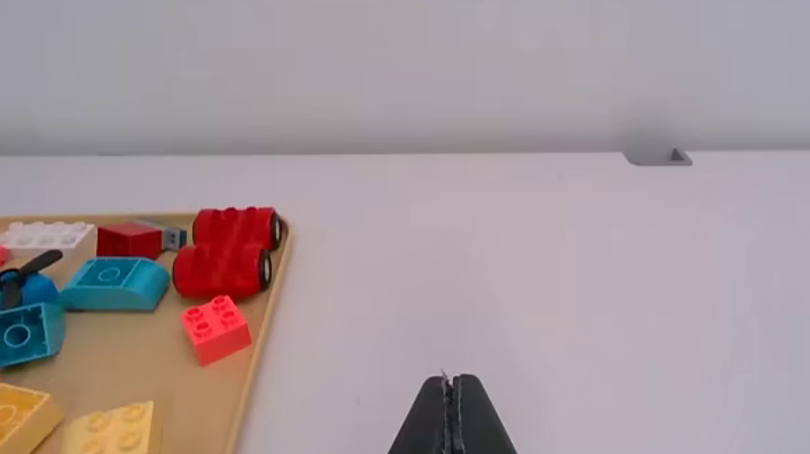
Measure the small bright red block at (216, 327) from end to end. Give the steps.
True span ≈ 3.6 cm
Opposite edges: (206, 303), (228, 354)
Apparent span = sqrt((228 - 206)^2 + (354 - 303)^2) = 56 px
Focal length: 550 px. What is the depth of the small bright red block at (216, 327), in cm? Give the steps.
Distance from the camera = focal length * true span / apparent span = 550 * 3.6 / 56 = 35.4 cm
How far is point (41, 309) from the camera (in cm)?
33.1
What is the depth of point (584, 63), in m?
0.552
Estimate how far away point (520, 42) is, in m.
0.538
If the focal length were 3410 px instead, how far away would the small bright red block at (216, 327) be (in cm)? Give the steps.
Distance from the camera = focal length * true span / apparent span = 3410 * 3.6 / 56 = 219.2 cm
